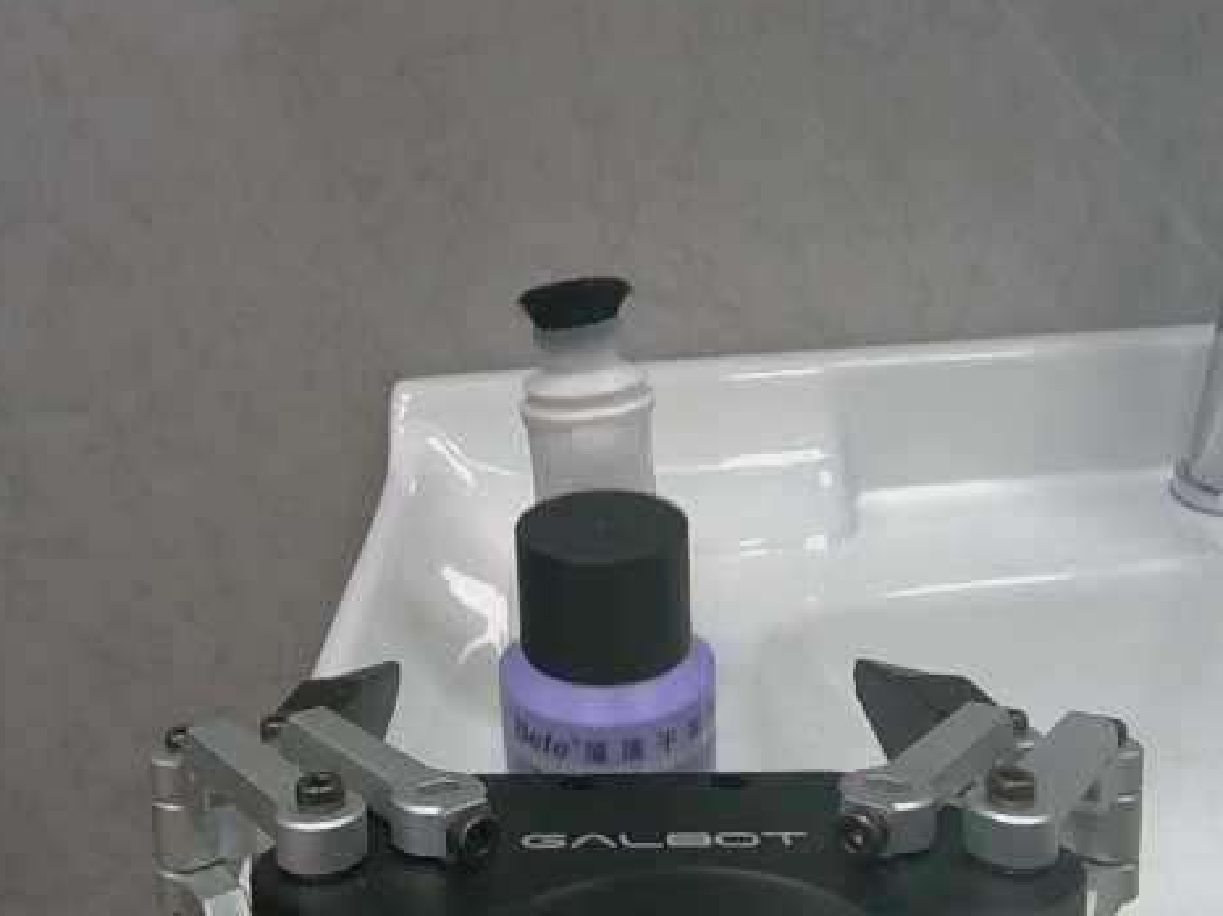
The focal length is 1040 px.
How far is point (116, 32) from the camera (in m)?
0.468
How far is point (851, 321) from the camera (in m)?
0.521
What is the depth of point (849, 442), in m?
0.510
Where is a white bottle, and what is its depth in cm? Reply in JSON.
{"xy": [586, 408], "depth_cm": 29.3}
